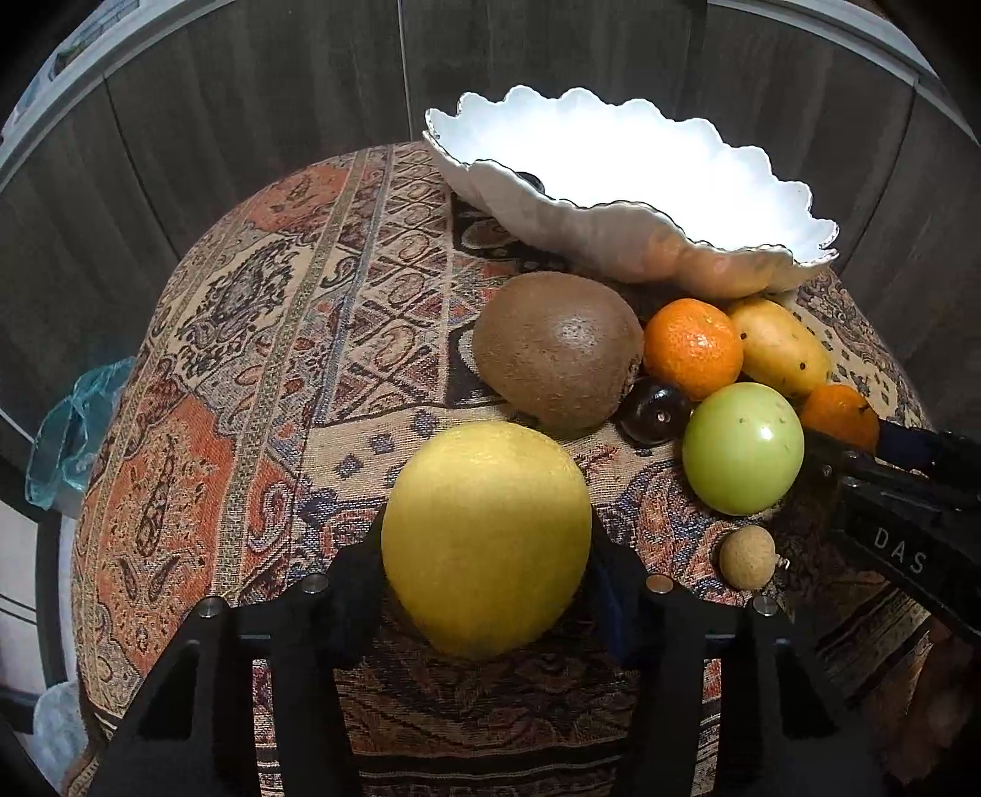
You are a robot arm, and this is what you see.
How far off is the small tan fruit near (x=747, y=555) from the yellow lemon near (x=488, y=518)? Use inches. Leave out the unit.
3.6
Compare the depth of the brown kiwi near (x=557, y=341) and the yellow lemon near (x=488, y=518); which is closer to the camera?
yellow lemon
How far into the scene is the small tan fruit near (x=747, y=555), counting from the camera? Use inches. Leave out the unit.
3.8
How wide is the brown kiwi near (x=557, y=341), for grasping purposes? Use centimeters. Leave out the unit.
5.7
